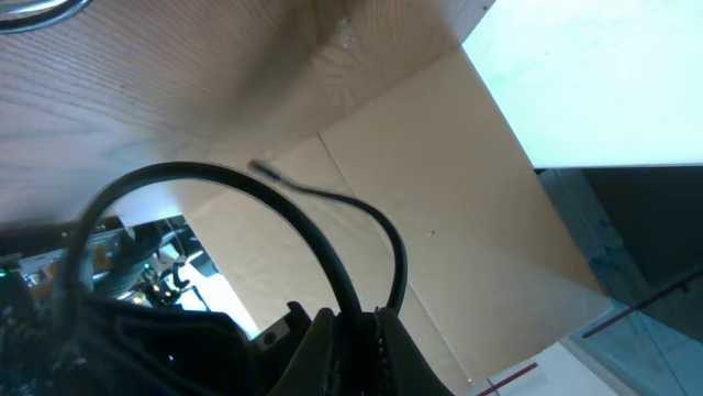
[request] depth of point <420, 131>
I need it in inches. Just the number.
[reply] 34.5
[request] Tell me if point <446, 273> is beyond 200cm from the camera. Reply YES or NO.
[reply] NO
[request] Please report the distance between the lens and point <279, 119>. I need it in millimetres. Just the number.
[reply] 574
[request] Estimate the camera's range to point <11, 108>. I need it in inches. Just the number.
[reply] 8.3
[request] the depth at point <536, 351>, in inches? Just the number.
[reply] 35.7
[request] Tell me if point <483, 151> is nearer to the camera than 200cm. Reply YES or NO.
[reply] YES
